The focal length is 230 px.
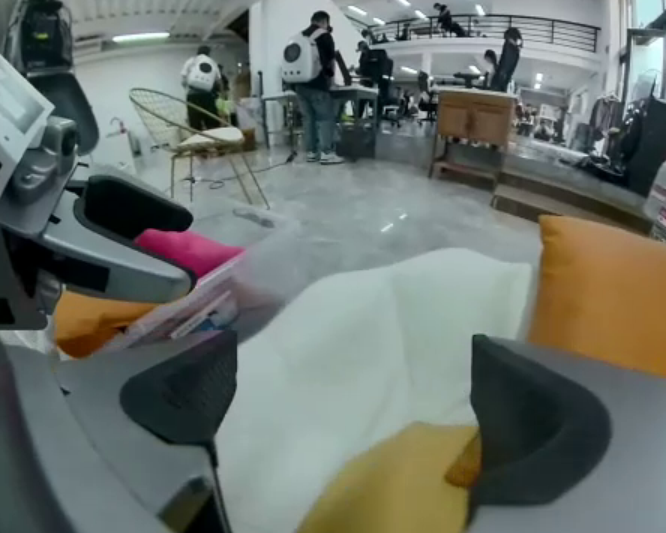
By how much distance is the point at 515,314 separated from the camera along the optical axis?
0.362m

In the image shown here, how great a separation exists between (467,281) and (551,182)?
1.700 m

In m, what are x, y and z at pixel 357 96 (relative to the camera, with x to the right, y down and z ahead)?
(0.227, -1.679, 1.858)

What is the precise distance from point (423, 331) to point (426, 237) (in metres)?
0.775

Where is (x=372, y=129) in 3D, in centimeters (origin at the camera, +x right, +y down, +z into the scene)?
(45.4, -158.5, 231.1)

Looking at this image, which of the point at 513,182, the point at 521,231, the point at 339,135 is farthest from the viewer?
the point at 339,135

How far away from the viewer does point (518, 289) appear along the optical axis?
38.3 centimetres

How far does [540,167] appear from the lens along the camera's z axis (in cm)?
137.3

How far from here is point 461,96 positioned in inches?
49.11

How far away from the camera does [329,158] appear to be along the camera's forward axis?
7.850ft

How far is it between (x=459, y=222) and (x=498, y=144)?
0.809 metres

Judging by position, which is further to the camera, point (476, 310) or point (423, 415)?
point (476, 310)

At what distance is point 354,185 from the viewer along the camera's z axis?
66.68 inches

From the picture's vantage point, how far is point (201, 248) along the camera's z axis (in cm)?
45.8

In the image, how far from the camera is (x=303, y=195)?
1.535 m

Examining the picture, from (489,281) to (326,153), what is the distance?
7.943ft

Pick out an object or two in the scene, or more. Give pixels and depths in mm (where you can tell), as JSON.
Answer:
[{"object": "hall", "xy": [314, 63]}, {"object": "egg pillow", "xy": [359, 332], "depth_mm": 374}]
